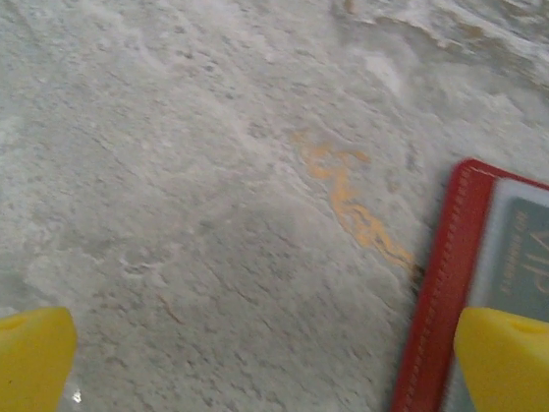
Determine if the end effector, advanced 4.4 centimetres along its pointing direction, would still be short of the grey card marked VIP near (529,263). True or false?
Answer:
False
Operator question: is the grey card marked VIP near (529,263) on the right of the gripper? True or false?
Answer:
True
